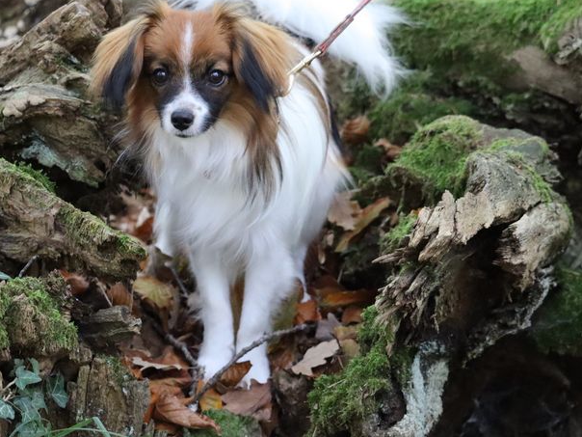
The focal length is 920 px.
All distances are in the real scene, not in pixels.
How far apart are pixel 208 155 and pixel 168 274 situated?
84cm

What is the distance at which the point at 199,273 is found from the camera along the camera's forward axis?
11.7 ft

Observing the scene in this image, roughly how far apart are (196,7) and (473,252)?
1.70 m

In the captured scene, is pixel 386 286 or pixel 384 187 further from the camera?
pixel 384 187

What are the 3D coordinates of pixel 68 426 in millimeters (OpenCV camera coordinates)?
(-654, 612, 2721)

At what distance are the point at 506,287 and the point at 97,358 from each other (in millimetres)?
1365

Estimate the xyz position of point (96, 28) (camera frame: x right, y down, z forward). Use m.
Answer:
(-0.75, -0.73, 3.50)

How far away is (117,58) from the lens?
3146 mm

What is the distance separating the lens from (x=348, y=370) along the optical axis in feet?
9.43

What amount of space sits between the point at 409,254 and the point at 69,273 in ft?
3.52

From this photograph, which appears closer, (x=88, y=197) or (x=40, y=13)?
(x=88, y=197)

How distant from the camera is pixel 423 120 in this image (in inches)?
163

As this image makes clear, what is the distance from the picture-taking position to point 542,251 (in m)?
3.06

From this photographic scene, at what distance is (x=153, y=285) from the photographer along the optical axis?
12.4 feet

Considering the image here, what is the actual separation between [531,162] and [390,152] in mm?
914

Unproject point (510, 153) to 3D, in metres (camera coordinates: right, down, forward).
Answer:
(0.76, -0.23, 3.24)

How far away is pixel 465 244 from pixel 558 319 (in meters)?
0.59

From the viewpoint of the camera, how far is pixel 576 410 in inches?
144

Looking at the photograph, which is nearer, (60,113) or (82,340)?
(82,340)

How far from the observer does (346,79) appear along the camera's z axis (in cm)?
443

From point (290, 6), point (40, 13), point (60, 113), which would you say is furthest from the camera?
point (40, 13)

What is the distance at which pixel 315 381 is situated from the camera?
3.00 m

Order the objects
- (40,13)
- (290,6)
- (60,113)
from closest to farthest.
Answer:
(60,113)
(290,6)
(40,13)
